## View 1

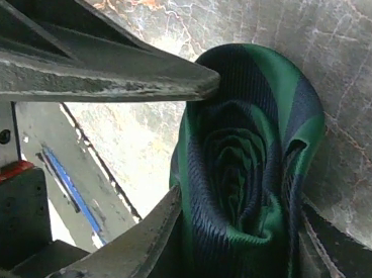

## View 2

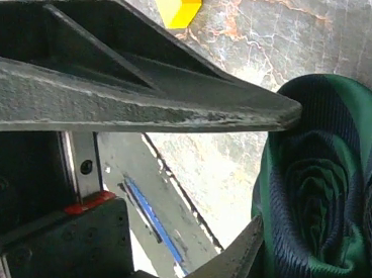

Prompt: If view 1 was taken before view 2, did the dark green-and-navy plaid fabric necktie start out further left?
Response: Yes

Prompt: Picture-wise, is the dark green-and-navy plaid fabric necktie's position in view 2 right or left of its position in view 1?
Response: Right

